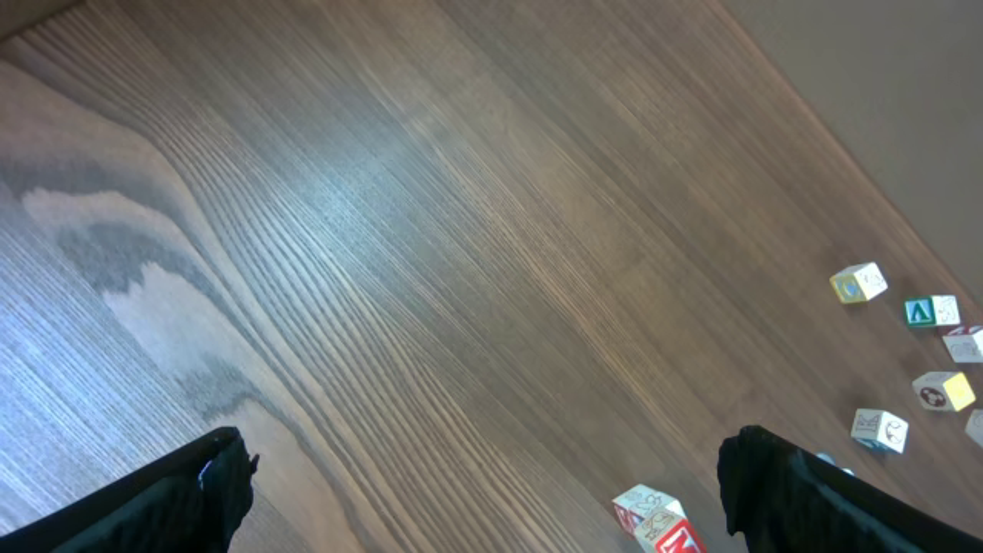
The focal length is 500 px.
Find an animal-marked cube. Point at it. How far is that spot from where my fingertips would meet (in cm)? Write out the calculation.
Where the fingertips would meet: pixel (487, 454), depth ≈ 9.5 cm
Animal-marked cube: pixel (943, 390), depth ≈ 48.8 cm
Forward = object depth - fingertip depth = 48.8 - 9.5 = 39.3 cm
Right of the fingertips ≈ 44.8 cm
Down from the fingertips ≈ 7.8 cm
Total distance = √(forward² + right² + down²) = √(39.3² + 44.8² + 7.8²) = 60.1 cm
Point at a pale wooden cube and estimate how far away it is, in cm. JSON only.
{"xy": [960, 338], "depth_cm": 51.6}
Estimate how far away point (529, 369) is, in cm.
42.8
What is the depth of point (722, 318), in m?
0.479
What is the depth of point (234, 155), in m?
0.409
